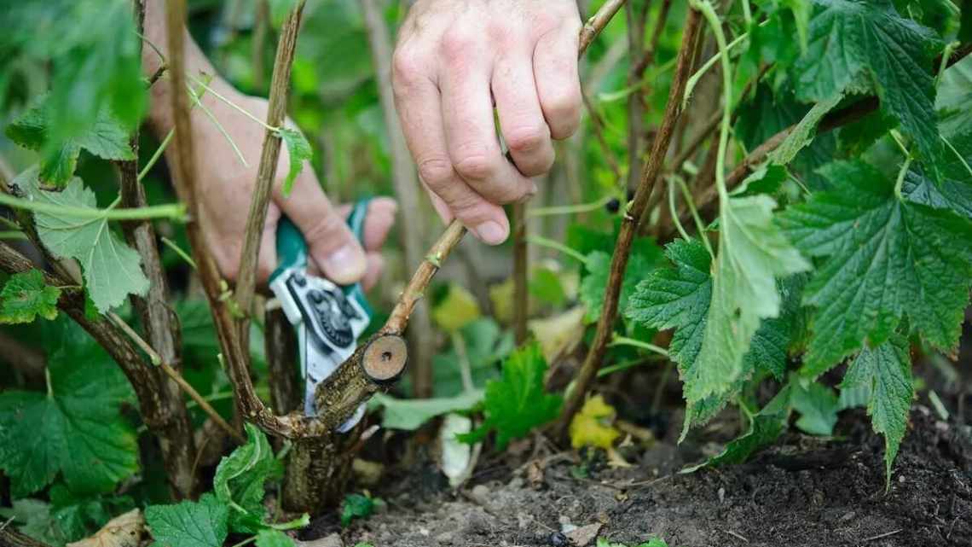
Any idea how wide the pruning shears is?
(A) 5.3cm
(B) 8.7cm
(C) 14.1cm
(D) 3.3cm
(A)

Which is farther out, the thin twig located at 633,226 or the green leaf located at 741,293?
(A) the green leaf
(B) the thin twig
(B)

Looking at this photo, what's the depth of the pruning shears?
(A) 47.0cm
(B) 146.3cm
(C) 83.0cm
(C)

